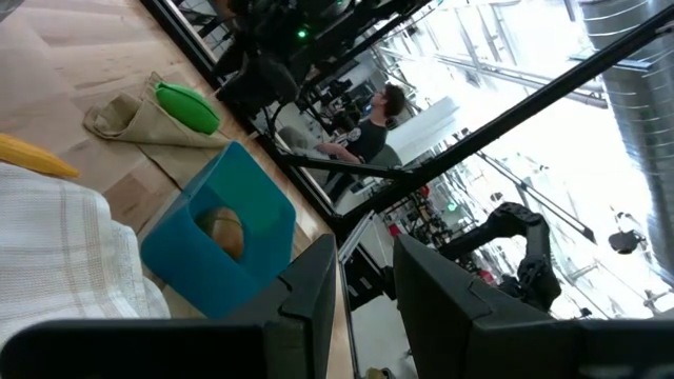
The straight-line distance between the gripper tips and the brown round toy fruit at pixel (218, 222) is 257 mm.
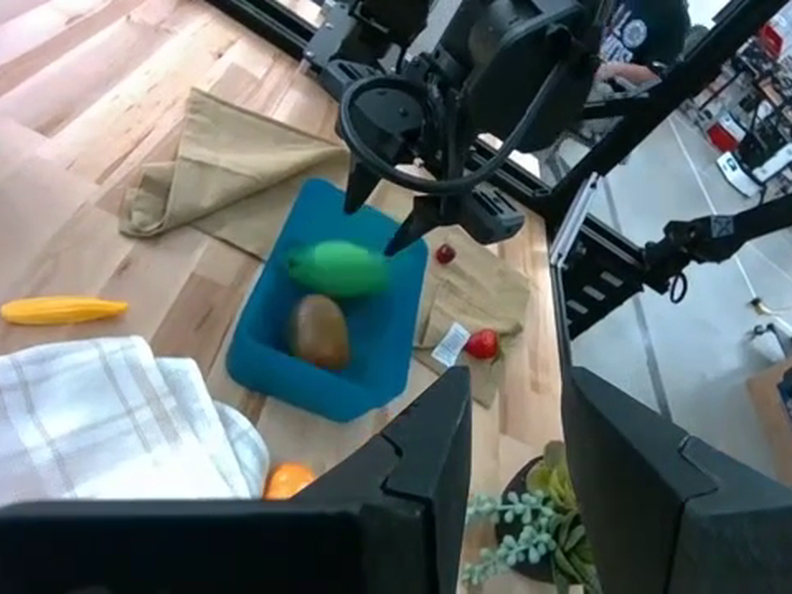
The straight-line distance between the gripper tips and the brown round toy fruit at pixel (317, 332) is 319 mm.
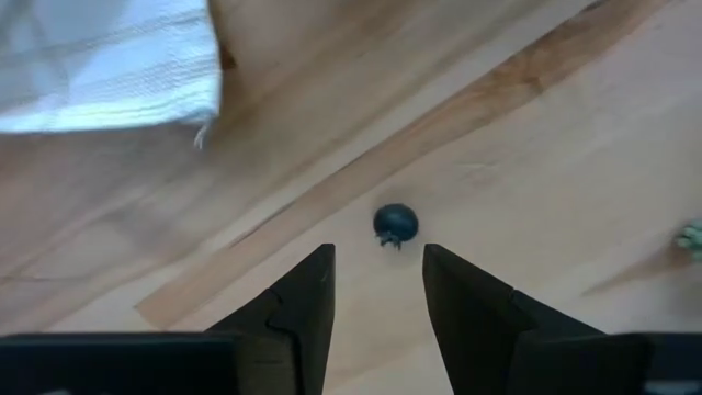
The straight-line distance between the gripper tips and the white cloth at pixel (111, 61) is 95 mm.
